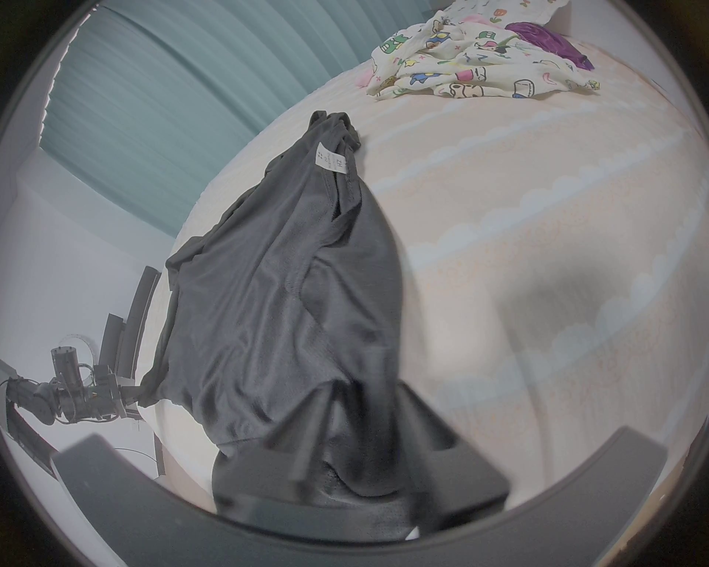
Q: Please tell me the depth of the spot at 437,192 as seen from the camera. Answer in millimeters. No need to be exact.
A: 119
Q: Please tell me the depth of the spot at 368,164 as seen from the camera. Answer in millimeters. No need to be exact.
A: 170
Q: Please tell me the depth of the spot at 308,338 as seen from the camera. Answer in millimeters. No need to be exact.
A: 144
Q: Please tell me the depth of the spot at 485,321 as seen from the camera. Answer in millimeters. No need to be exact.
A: 79
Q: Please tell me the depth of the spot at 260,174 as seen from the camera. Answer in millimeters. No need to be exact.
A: 351
